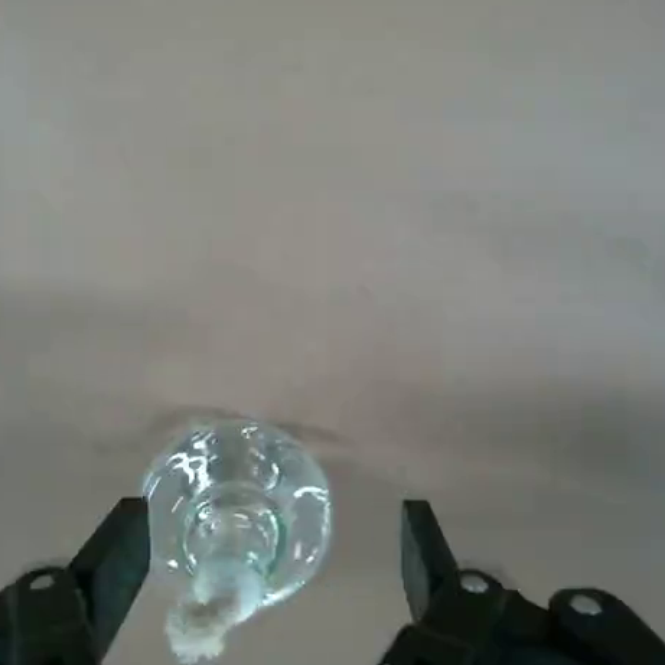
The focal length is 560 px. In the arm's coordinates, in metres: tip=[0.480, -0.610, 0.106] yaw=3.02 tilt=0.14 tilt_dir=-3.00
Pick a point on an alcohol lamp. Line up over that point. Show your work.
Alcohol lamp: at (235, 520)
Spot straight below the gripper: (263, 435)
Offset right in the picture ≈ -0.011 m
Offset up in the picture ≈ -0.022 m
Picture right, in the arm's axes = (cos(yaw), sin(yaw)) = (cos(3.02), sin(3.02)) = (-0.993, 0.121)
Picture up, in the arm's axes = (-sin(yaw), cos(yaw)) = (-0.121, -0.993)
Move = offset right · picture right + offset up · picture up = -0.011 · (-0.993, 0.121) + (-0.022) · (-0.121, -0.993) = (0.014, 0.021) m
Goal = tip + move = (0.480, -0.610) + (0.014, 0.021) = (0.494, -0.589) m
Distance to move = √(0.014² + 0.021²) = 0.025 m
Lined up to begin with (within 0.02 m)? 0.025 ≥ 0.02, so no
